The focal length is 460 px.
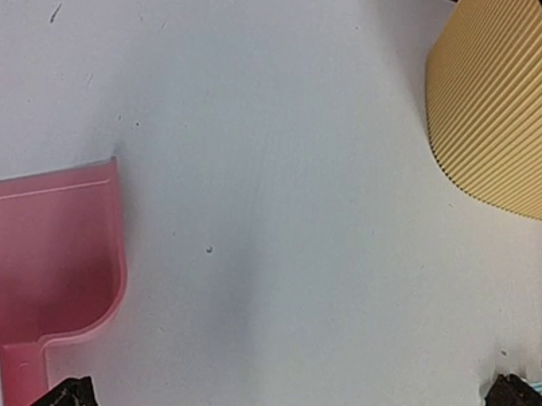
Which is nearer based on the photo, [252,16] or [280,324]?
[280,324]

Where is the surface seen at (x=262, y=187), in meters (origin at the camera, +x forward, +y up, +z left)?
(0.333, 0.011, 0.006)

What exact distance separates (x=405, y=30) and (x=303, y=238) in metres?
0.27

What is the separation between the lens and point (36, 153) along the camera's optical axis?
1.003 ft

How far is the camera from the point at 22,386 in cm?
20.9

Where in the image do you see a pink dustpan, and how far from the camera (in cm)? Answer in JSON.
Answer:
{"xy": [24, 254], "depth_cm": 27.1}

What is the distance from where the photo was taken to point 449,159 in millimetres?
362

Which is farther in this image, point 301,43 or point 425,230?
point 301,43

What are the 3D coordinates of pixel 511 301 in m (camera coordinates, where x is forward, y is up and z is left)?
(0.335, -0.083, -0.196)

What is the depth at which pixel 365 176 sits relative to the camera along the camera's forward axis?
0.36 meters

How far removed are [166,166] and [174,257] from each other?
0.226 ft

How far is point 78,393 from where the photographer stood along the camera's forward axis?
91 mm

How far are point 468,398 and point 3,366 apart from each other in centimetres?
30.4

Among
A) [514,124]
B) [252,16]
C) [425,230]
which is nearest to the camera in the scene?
[514,124]

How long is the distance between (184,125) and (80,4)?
0.565 feet

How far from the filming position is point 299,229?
12.80 inches

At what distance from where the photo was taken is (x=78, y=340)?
25.0 cm

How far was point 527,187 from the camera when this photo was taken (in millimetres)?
330
